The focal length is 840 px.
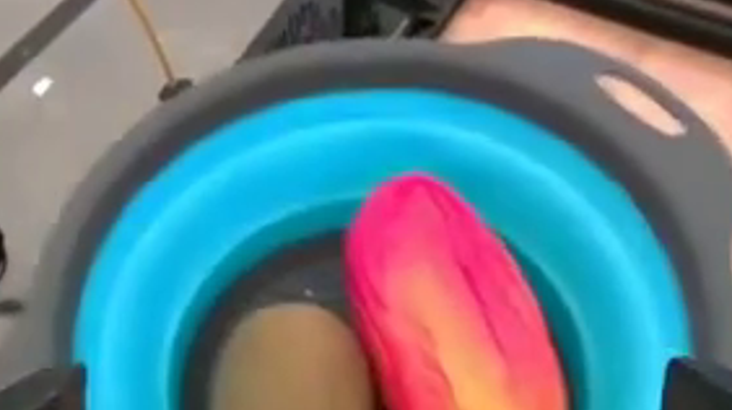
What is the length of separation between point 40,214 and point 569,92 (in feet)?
4.834

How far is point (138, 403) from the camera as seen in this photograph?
25.0cm

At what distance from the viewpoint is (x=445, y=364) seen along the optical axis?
247 mm

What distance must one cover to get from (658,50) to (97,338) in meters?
0.489

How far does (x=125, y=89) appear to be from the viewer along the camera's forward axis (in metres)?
1.773

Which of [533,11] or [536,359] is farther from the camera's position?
[533,11]

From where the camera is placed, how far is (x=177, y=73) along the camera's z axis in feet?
5.909

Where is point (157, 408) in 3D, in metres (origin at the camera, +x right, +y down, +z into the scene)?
(-0.066, 0.065, 0.259)

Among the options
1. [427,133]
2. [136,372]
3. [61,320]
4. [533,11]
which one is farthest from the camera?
[533,11]

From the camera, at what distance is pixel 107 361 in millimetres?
245

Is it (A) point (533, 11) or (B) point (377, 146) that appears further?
(A) point (533, 11)

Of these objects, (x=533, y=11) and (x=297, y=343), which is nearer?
(x=297, y=343)

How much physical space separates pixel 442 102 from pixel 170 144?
9.5cm

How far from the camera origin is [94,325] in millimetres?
244

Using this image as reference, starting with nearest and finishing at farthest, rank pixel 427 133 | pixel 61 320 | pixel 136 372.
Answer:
pixel 61 320, pixel 136 372, pixel 427 133

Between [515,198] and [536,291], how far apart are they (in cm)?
3.4

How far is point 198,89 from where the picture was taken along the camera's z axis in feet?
0.924

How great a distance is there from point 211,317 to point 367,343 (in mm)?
68

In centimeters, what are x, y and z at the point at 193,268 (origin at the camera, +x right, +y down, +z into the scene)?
(-6.2, 2.3, 29.3)

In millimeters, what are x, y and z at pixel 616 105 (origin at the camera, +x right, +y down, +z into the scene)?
(79, -31, 277)

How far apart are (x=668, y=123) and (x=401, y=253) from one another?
0.097m

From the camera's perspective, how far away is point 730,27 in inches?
23.82

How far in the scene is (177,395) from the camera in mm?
280
